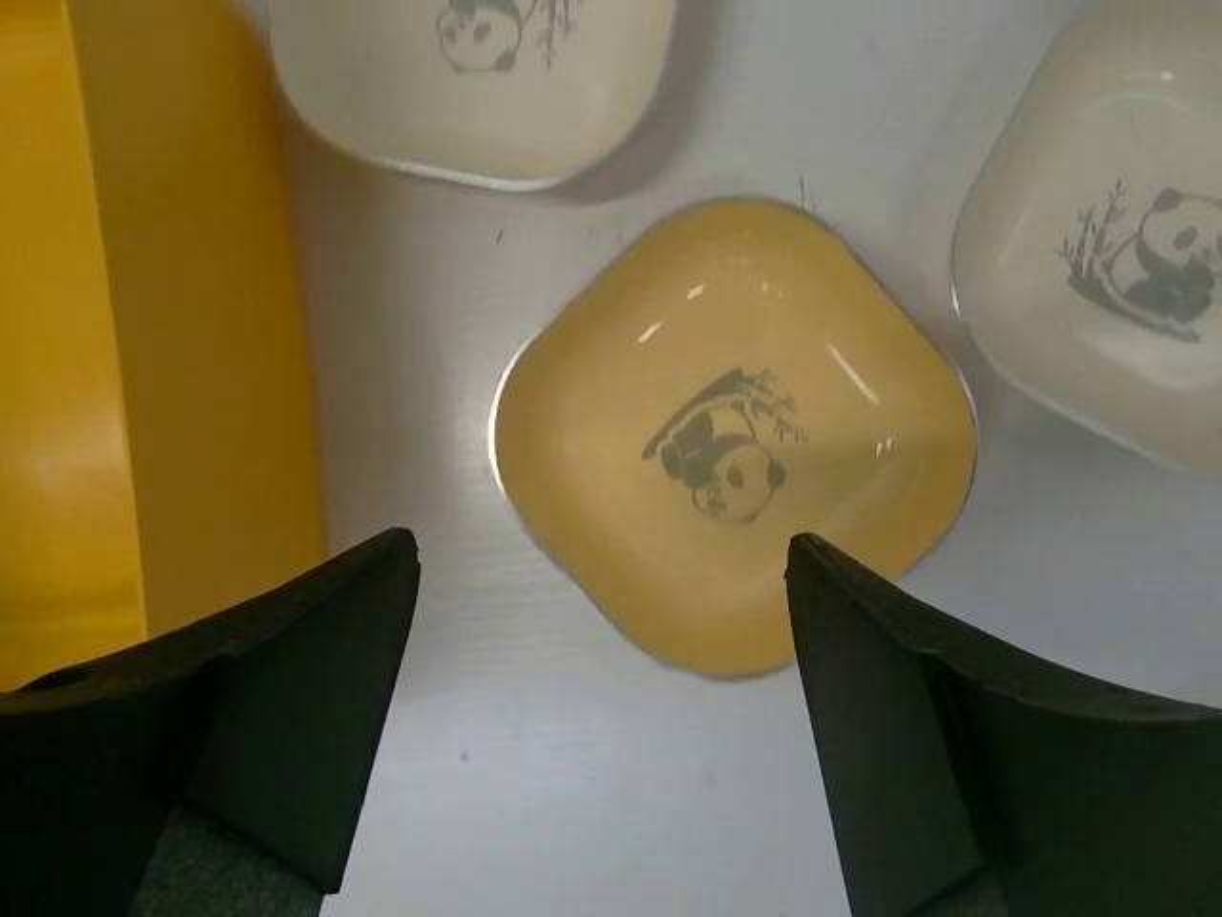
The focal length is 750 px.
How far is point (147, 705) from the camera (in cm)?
6.7
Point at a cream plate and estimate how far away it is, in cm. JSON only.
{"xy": [736, 396], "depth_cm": 28.2}
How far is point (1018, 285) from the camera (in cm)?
26.8
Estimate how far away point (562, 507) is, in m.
0.282
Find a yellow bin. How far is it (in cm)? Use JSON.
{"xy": [159, 467], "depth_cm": 19.8}
